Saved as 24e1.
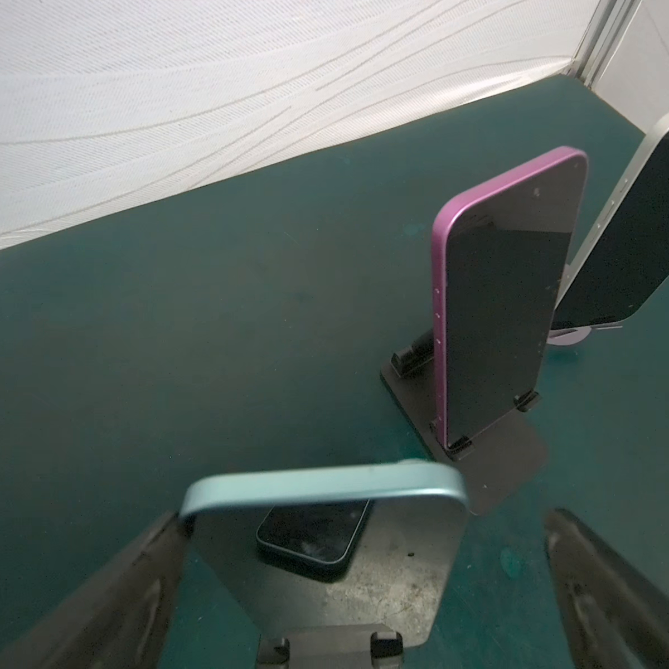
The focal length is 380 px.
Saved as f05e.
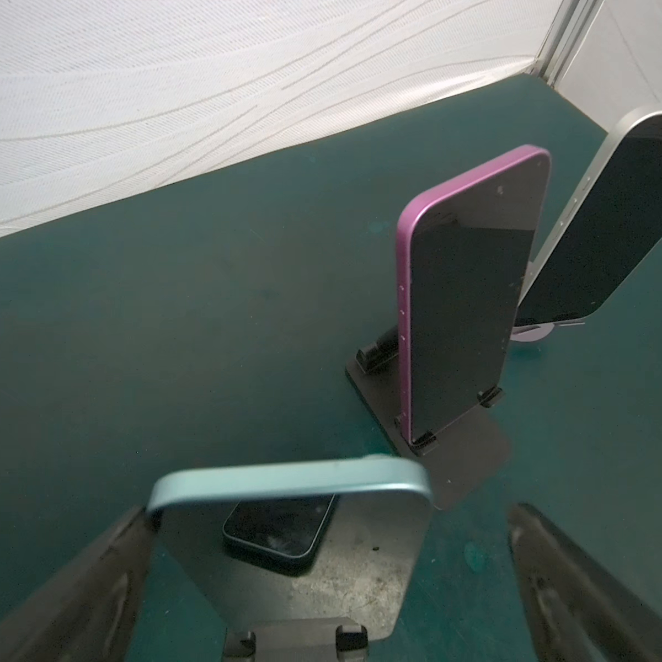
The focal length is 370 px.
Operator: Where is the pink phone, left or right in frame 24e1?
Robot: right
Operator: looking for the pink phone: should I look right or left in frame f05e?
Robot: right
